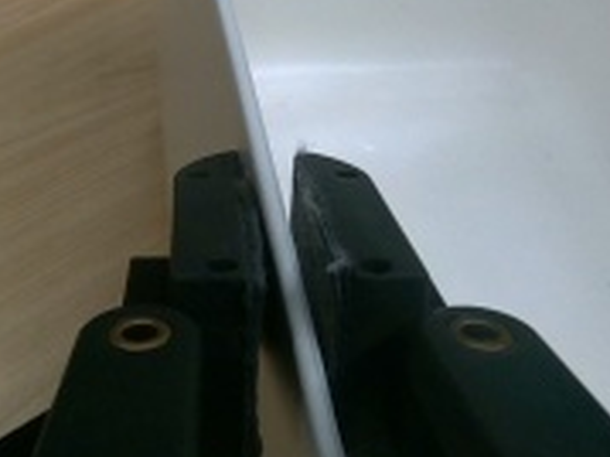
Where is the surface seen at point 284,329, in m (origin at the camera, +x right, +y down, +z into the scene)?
(-0.003, 0.011, 0.084)

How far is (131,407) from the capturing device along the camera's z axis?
0.062 meters

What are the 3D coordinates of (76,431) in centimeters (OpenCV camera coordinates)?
(-1.9, 1.6, 5.9)

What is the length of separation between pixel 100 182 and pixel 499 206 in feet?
0.480

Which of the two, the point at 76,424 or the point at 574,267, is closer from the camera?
the point at 76,424

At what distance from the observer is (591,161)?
0.984 ft

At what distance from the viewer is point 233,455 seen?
0.080 metres

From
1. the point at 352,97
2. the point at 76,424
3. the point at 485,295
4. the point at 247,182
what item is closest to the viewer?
the point at 76,424

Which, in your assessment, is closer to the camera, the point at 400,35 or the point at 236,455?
the point at 236,455

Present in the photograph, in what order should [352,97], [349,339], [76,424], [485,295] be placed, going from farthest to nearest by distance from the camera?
1. [352,97]
2. [485,295]
3. [349,339]
4. [76,424]

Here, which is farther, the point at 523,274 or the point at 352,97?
the point at 352,97

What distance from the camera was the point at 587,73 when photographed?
0.308m

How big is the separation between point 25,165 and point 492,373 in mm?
233

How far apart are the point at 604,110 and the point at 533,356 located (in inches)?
10.13

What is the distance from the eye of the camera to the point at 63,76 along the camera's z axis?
0.296 metres

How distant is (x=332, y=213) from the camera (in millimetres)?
90

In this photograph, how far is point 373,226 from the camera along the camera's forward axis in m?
0.088

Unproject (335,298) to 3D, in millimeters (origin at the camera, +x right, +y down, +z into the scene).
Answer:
(3, 7, 79)

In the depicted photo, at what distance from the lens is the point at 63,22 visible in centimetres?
31.6

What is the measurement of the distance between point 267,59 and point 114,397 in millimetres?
252

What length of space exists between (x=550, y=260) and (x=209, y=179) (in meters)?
0.198

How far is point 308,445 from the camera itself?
0.077 metres

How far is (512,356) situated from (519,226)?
0.217 meters
